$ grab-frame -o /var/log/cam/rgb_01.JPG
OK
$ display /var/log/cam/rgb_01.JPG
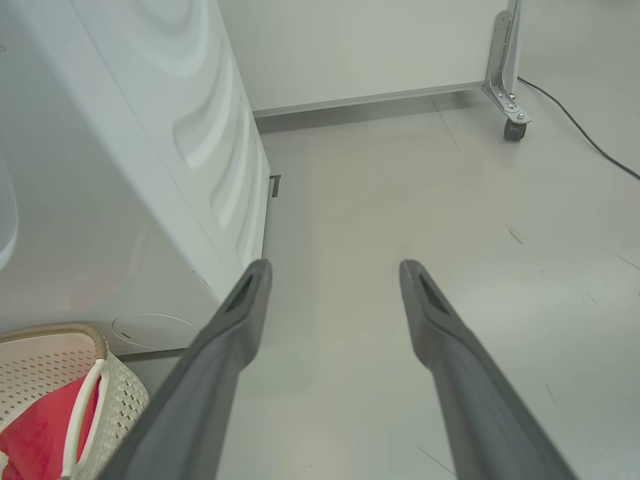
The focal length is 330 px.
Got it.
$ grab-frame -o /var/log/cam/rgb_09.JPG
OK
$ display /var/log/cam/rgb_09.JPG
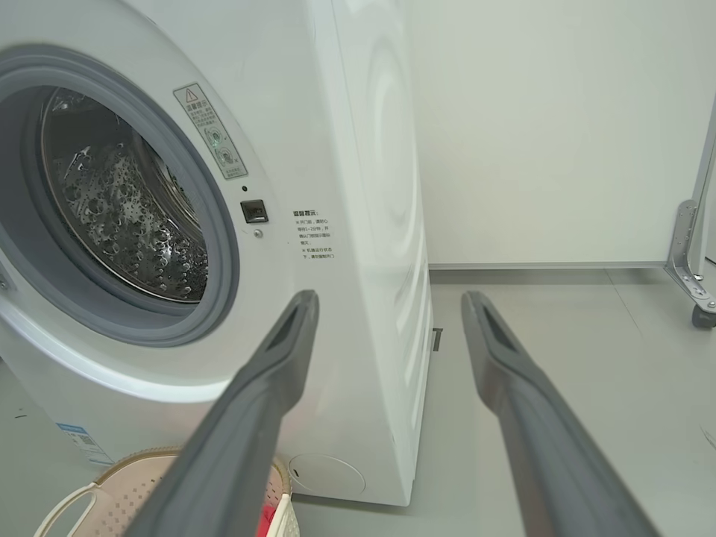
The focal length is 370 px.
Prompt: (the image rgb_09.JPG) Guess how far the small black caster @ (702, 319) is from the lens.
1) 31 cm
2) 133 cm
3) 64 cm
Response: 3) 64 cm

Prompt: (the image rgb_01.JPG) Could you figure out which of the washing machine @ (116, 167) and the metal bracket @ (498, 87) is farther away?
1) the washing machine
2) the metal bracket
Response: 2) the metal bracket

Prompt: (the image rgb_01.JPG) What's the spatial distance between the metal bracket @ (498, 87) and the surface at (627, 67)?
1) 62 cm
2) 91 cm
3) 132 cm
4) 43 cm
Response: 4) 43 cm

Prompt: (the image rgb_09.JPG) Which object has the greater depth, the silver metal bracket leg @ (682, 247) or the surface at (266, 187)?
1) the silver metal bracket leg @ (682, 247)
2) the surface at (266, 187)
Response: 1) the silver metal bracket leg @ (682, 247)

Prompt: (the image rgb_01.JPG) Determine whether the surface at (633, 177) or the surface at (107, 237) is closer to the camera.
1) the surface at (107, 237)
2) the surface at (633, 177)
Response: 1) the surface at (107, 237)

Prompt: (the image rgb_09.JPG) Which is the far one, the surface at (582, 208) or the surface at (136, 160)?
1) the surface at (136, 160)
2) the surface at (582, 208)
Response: 2) the surface at (582, 208)

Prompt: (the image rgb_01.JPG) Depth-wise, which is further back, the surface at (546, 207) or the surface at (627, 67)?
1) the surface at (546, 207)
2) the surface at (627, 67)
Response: 2) the surface at (627, 67)

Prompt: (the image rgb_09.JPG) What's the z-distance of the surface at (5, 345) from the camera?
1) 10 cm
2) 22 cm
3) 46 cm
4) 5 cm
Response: 3) 46 cm

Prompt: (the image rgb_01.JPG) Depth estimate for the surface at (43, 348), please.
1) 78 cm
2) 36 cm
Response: 2) 36 cm

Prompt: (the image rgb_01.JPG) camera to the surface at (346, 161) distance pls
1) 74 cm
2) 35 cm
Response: 1) 74 cm

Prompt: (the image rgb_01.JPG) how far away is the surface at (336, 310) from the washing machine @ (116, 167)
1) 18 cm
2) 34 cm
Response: 2) 34 cm

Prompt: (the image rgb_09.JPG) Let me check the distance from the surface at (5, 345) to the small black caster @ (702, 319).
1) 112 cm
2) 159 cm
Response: 1) 112 cm

